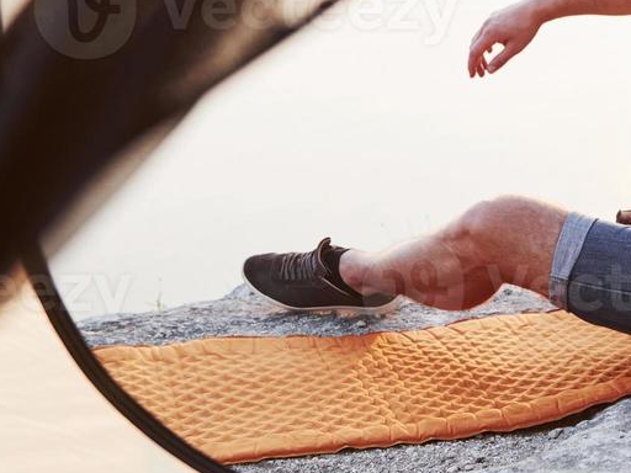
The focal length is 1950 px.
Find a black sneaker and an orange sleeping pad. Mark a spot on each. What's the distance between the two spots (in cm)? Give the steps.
Black sneaker: pixel (309, 282), depth ≈ 363.9 cm
Orange sleeping pad: pixel (414, 380), depth ≈ 335.7 cm
Gap across the image ≈ 24.8 cm
Depth gap = 363.9 - 335.7 = 28.2 cm
Distance = √(gap across the image² + depth gap²) = √(24.8² + 28.2²) = 37.6 cm
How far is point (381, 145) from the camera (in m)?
3.394
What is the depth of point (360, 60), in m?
3.290
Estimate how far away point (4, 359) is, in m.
2.507
